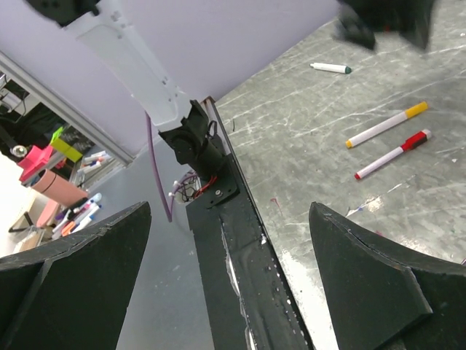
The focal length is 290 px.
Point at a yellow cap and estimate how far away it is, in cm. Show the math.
Location: (411, 112)
Edges: (406, 115), (426, 104)
Size in pixels = √((426 − 406)² + (115 − 104)²) = 23 px
Real size ≈ 3.1 cm
Distance = focal length × real size ÷ size in pixels = 290 × 3.1 ÷ 23 = 39.1 cm
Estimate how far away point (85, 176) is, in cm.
95.6
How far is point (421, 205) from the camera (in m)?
0.34
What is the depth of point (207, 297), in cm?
41.6
